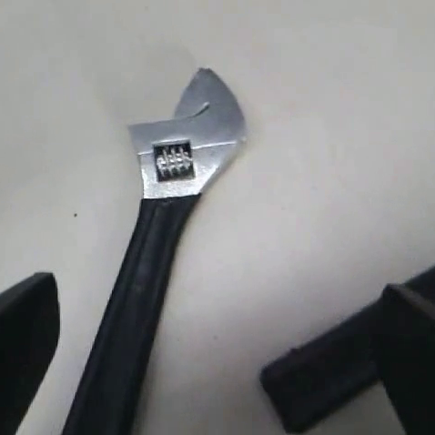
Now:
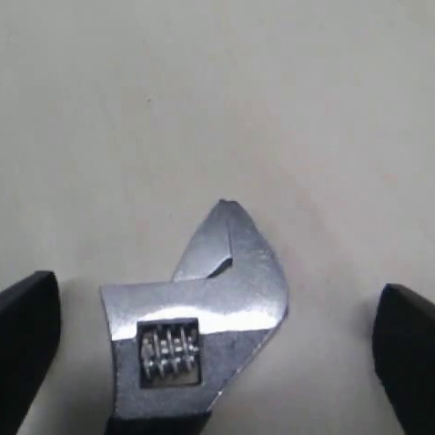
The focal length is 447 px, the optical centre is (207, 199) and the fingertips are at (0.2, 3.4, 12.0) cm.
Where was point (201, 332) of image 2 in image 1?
[192, 148]
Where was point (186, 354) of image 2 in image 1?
[184, 162]
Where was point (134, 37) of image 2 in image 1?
out of view
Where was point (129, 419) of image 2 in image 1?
[152, 199]
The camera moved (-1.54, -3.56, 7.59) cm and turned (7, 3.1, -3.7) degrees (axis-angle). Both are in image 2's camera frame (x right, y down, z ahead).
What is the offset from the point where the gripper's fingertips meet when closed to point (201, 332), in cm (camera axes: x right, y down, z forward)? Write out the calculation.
Same point in image 1: (192, 148)
Lens distortion: small
Corrected for the turn = (192, 148) rotated by (-7, -3.1, 3.7) degrees = (169, 201)
Shift in y = 201 - 332 = -131 px
Pixels from centre = 201 - 199 = 2 px
Depth = (focal length * move down - pixels from centre * move ahead) / shift = (447 * (-3.56) - 2 * 7.59) / (-131) = (-1591.32 - 15.18) / (-131) = -1606.5 / (-131) = 12.3 cm
Right of the camera = (x - centre x) * depth / focal length = (201 - 207) * 12.3 / 447 = -0.2 cm
Down from the camera = (y - centre y) * depth / focal length = (332 - 199) * 12.3 / 447 = 3.7 cm
From the fingertips = (right, down, depth) - fingertips = (-0.2, 3.7, 12.3) - (0.2, 3.4, 12.0) = (-0.4, 0.3, 0.3) cm
Would the fingertips close on that exact spot? yes
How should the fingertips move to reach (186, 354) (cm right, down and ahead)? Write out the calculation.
Same point in image 1: (184, 162)
Lens distortion: small
Corrected for the turn = (184, 162) rotated by (-7, -3.1, 3.7) degrees = (160, 214)
Shift in y = 214 - 354 = -140 px
Pixels from centre = 214 - 199 = 15 px
Depth = (focal length * move down - pixels from centre * move ahead) / shift = (447 * (-3.56) - 15 * 7.59) / (-140) = (-1591.32 - 113.85) / (-140) = -1705.17 / (-140) = 12.2 cm
Right of the camera = (x - centre x) * depth / focal length = (186 - 207) * 12.2 / 447 = -0.6 cm
Down from the camera = (y - centre y) * depth / focal length = (354 - 199) * 12.2 / 447 = 4.2 cm
From the fingertips = (right, down, depth) - fingertips = (-0.6, 4.2, 12.2) - (0.2, 3.4, 12.0) = (-0.8, 0.8, 0.2) cm
Would the fingertips close on that exact spot? yes
